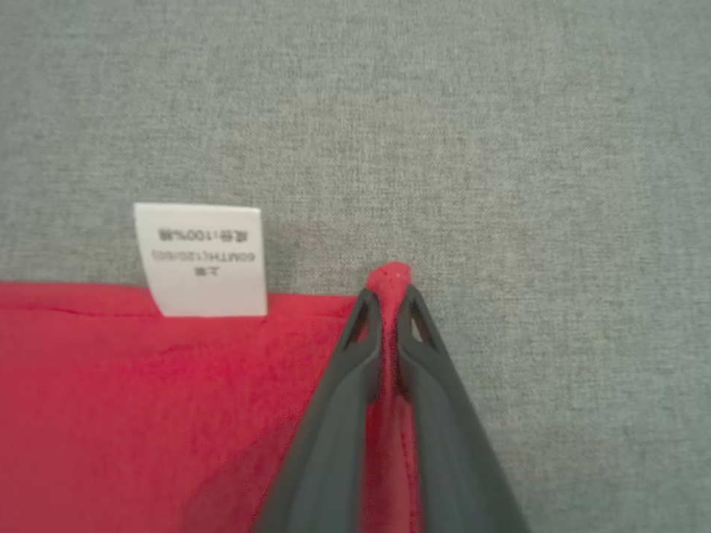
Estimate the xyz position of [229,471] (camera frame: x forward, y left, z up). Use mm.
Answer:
(92, 31, -51)

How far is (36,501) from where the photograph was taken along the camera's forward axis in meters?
0.088

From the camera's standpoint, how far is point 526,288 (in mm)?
108

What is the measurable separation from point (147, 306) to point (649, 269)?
0.149 metres

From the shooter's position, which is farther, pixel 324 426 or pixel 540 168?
pixel 540 168

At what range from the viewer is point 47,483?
3.52 inches

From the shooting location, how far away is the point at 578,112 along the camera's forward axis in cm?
12.2

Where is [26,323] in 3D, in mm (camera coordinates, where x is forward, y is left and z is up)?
(97, 86, -15)

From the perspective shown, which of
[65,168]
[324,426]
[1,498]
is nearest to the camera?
[324,426]

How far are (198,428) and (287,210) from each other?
63 mm

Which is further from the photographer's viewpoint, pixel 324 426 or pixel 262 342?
pixel 262 342

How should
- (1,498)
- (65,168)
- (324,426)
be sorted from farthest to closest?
(65,168), (1,498), (324,426)

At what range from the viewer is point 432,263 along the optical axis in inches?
4.27

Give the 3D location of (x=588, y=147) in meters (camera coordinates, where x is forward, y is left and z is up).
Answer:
(0.119, -0.079, 0.040)

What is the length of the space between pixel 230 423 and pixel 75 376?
0.136ft

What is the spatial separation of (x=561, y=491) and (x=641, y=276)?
6.9 centimetres

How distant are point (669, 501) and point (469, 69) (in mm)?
148

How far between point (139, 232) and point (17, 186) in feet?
0.205

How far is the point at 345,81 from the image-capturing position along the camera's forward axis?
121 millimetres

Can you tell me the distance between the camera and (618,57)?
0.128 meters

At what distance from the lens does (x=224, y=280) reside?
90 mm

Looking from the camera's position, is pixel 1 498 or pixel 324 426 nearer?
pixel 324 426

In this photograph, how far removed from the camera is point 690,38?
133 millimetres
